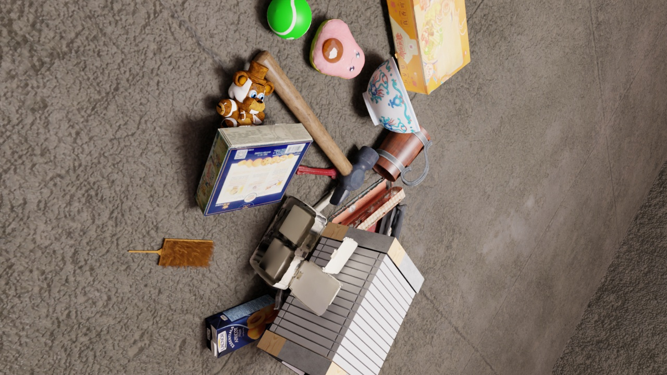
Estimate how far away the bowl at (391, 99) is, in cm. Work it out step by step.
Edges: (387, 59), (415, 132)
Actual size parallel to the image plane ≈ 14.5 cm
Apparent size = √((415 - 387)² + (132 - 59)²) = 78 px
Focal length ≈ 480 px
Distance = focal length · actual size / apparent size = 480 · 14.5 / 78 = 89.2 cm
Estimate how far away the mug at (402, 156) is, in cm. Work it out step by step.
Edges: (420, 126), (420, 182)
Actual size parallel to the image plane ≈ 11.3 cm
Apparent size = 182 - 126 = 56 px
Distance = focal length · actual size / apparent size = 480 · 11.3 / 56 = 96.9 cm
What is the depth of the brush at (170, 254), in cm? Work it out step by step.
Edges: (128, 250), (213, 252)
Actual size parallel to the image plane ≈ 12.9 cm
Apparent size = √((213 - 128)² + (252 - 250)²) = 85 px
Distance = focal length · actual size / apparent size = 480 · 12.9 / 85 = 72.8 cm
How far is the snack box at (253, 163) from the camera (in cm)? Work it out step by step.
Edges: (202, 213), (302, 125)
Actual size parallel to the image plane ≈ 20.0 cm
Apparent size = √((302 - 202)² + (213 - 125)²) = 133 px
Distance = focal length · actual size / apparent size = 480 · 20.0 / 133 = 72.2 cm
